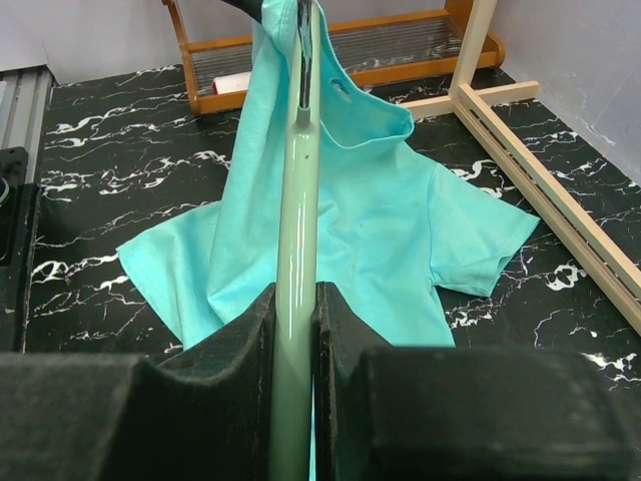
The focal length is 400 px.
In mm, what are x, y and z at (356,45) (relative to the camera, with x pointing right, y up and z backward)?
(61, 349, -688)

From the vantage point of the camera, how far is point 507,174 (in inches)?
19.18

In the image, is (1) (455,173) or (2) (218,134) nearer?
(1) (455,173)

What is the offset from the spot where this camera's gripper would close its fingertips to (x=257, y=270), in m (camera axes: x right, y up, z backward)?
(-0.048, -0.006, -0.203)

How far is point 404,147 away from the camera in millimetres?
500

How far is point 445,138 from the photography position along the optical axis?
21.16 inches

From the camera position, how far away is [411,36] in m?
0.704

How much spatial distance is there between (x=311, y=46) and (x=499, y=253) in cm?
32.3

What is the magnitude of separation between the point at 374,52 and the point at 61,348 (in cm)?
62.4

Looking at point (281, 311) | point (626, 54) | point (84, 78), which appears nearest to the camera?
point (281, 311)

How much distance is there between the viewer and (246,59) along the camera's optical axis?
0.656 m

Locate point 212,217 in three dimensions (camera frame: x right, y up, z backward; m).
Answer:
(-0.122, 0.029, -0.442)

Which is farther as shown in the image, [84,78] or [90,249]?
[84,78]

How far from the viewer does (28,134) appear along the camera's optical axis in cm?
55.3

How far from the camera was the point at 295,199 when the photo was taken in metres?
0.128

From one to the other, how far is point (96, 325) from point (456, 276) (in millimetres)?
352

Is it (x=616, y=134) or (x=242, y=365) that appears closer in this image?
(x=242, y=365)

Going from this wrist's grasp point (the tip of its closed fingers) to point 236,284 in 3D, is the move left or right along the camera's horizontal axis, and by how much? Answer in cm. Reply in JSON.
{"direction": "left", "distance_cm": 6.5}

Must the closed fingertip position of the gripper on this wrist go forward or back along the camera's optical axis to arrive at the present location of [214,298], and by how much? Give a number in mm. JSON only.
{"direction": "forward", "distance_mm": 191}

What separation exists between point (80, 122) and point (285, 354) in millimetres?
601

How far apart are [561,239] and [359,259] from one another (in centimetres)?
22.4

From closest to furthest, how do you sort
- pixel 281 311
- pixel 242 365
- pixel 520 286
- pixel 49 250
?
pixel 242 365, pixel 281 311, pixel 520 286, pixel 49 250

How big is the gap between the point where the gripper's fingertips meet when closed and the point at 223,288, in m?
0.207

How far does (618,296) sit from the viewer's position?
1.217 ft

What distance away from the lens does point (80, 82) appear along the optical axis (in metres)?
0.628

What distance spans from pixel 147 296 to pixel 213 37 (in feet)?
1.674

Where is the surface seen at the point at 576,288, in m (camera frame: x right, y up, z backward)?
(0.258, -0.044, -0.395)
